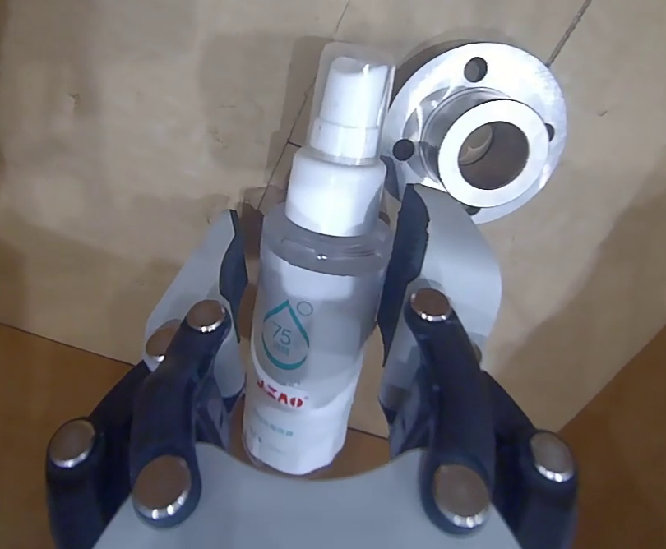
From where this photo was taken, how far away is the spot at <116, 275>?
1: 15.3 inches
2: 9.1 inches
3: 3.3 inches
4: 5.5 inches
4

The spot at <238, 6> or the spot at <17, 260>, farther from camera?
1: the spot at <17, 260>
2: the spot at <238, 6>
1

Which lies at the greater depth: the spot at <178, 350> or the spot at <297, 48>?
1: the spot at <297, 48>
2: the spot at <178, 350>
1

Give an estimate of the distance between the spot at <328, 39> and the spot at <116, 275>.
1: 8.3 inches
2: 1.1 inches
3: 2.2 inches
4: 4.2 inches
4

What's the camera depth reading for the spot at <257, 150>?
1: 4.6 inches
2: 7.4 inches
1

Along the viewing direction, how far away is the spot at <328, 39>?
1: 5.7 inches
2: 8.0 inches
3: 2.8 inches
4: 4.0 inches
4

